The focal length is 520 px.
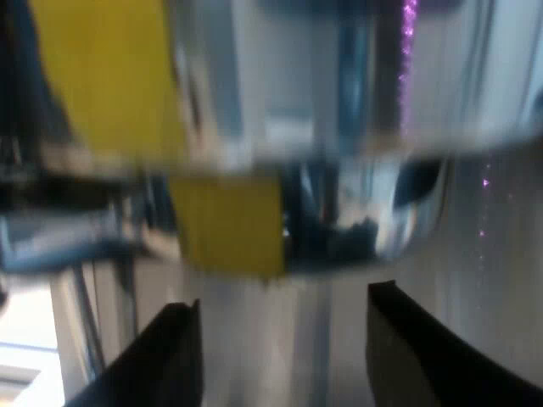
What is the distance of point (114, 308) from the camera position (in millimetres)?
180

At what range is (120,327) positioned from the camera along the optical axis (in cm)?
18.4

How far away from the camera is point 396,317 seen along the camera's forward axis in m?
0.099

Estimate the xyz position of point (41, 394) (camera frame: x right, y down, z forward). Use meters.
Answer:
(-0.116, 0.089, 0.256)

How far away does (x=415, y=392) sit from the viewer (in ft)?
0.290

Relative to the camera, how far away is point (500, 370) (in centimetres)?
8.0

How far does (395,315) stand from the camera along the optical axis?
99mm

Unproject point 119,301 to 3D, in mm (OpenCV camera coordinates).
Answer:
(-55, 31, 180)

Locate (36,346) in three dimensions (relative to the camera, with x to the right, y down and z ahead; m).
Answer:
(-0.153, 0.084, 0.330)

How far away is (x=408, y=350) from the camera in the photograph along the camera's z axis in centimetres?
8.9

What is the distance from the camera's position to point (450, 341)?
0.292 ft

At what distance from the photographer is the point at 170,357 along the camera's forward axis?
0.089 meters

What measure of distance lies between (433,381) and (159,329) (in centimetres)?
5.0
